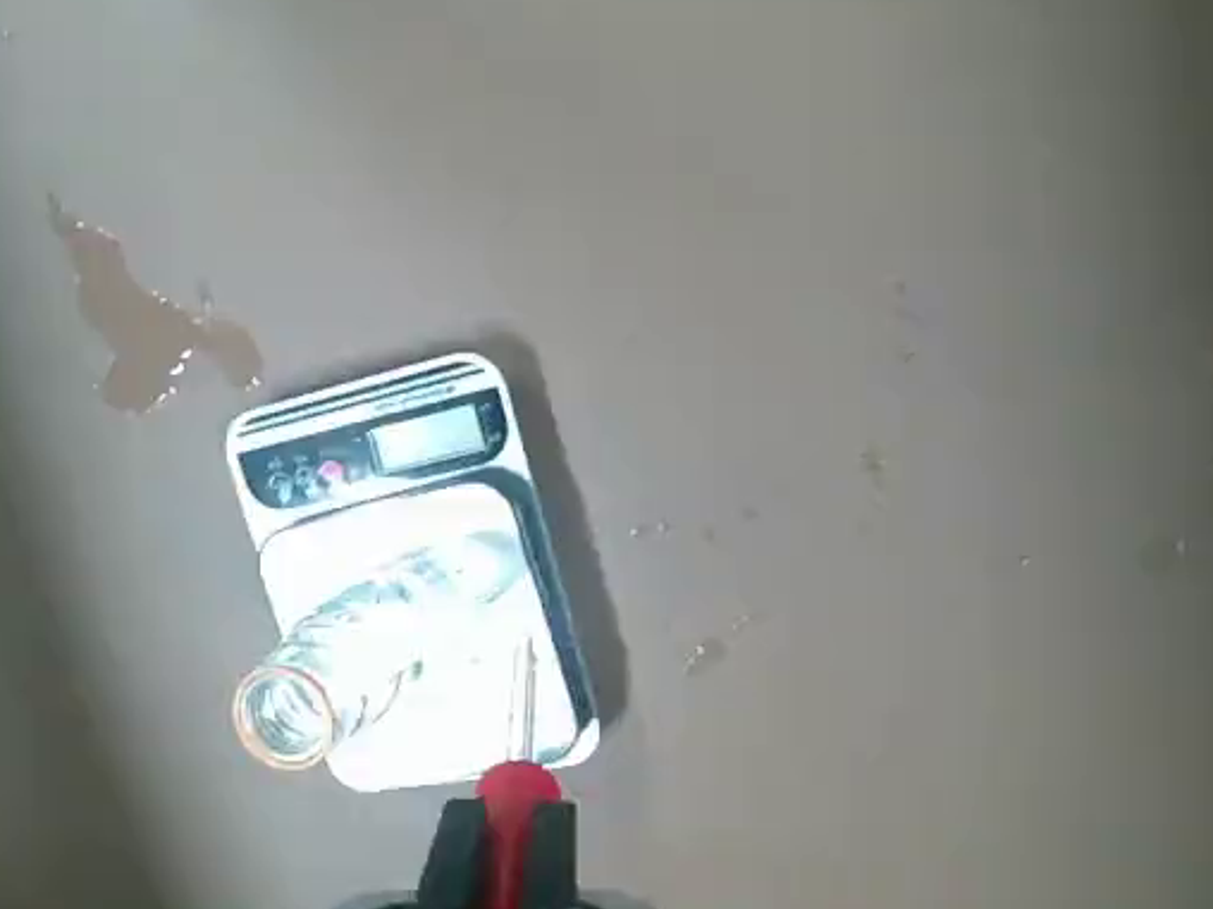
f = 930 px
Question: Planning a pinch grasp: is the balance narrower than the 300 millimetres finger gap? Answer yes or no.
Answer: yes

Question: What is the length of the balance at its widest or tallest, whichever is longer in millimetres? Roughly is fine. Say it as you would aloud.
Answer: two hundred one millimetres

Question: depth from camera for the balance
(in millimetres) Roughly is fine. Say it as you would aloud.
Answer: four hundred thirty-three millimetres

